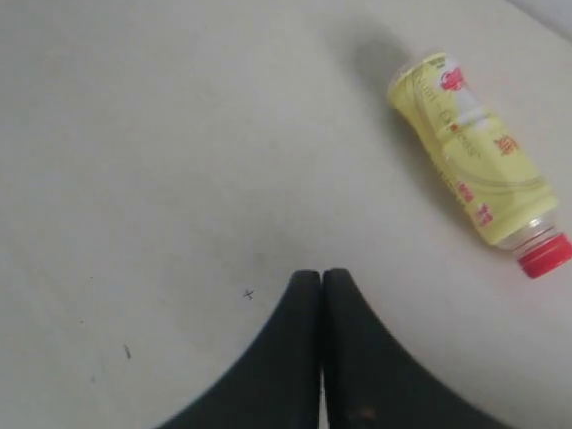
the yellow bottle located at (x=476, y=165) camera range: 39.3 cm
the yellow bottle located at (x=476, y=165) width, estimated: 6.5 cm
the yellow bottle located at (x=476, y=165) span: 19.7 cm
